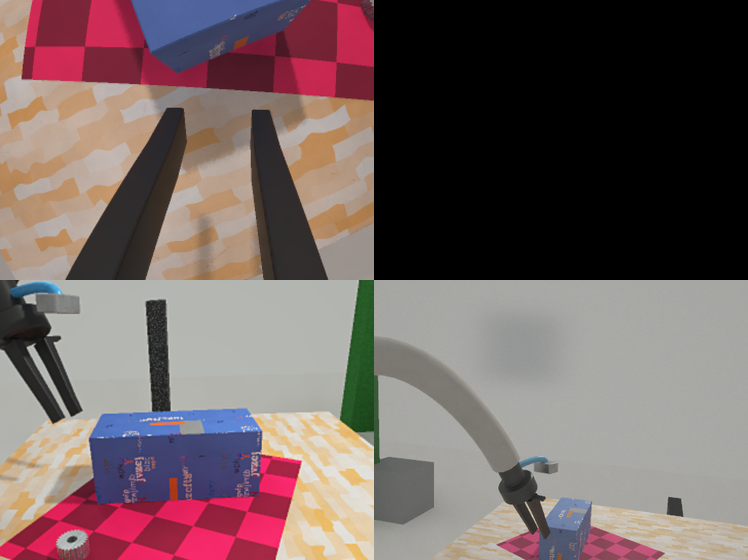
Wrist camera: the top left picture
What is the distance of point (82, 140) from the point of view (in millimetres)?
252

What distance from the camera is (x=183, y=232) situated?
0.252 metres

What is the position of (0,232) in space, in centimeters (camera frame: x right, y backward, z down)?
(-20.0, -27.5, 10.0)

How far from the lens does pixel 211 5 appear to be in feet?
0.443

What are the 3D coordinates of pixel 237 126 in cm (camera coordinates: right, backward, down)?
(3.9, -23.7, -1.0)

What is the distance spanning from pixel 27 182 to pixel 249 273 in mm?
219

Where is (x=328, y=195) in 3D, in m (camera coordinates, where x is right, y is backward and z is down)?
(0.118, -0.236, 0.049)

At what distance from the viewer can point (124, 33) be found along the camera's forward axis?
23.7 cm

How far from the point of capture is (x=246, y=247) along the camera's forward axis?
0.248m

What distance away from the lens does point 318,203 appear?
0.238 m

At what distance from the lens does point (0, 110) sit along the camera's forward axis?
259 mm

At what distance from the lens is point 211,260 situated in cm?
25.3

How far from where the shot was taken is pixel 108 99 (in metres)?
0.245
